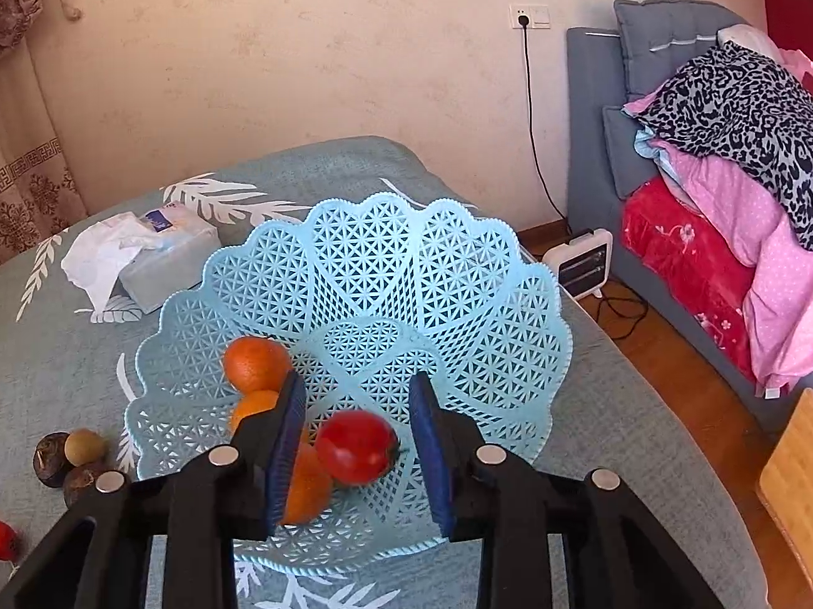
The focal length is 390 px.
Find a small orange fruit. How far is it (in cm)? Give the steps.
Position in the image: (255, 364)
Edge pixels: (223, 366), (291, 361)
Size in the image = √((291 − 223)² + (366 − 361)²) = 68 px
True size ≈ 3.7 cm
Depth = focal length × true size ÷ size in the image = 390 × 3.7 ÷ 68 = 21.2 cm
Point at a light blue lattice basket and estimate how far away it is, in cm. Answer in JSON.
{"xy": [380, 291], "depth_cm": 24.8}
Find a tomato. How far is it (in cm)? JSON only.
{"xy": [356, 443], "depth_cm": 13.7}
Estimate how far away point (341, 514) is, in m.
0.140
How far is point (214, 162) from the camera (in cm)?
103.9
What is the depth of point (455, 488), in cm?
7.0
